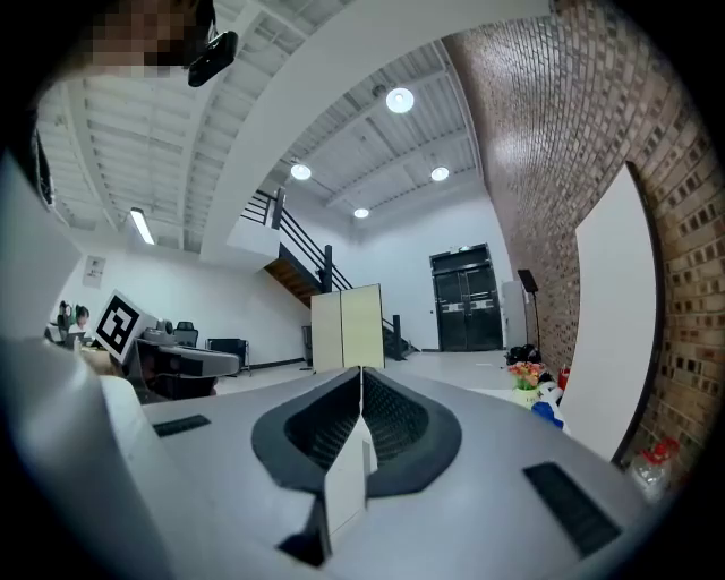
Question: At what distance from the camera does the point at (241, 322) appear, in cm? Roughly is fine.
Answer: 369 centimeters

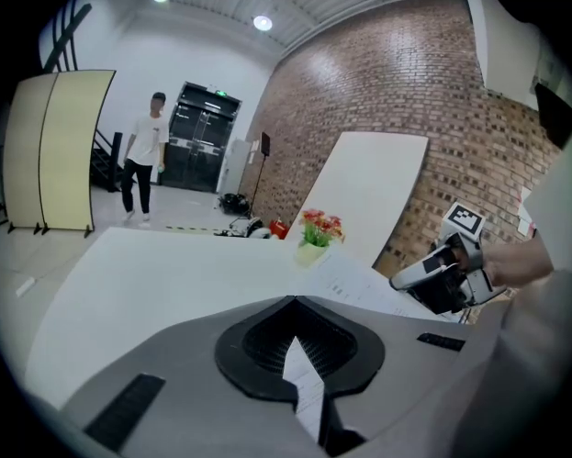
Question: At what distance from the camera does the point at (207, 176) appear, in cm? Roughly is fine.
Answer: 427 centimeters

